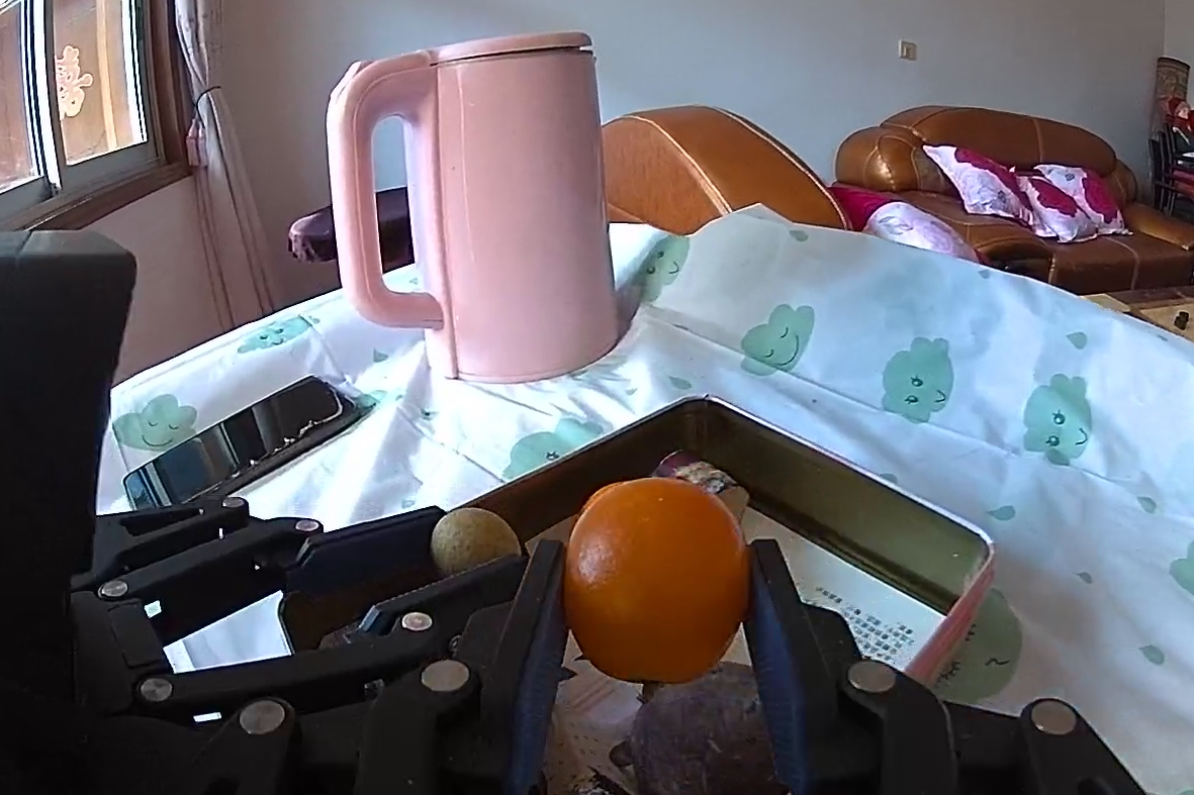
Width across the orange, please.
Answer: Roughly 3.2cm
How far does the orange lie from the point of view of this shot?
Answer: Roughly 10.3cm
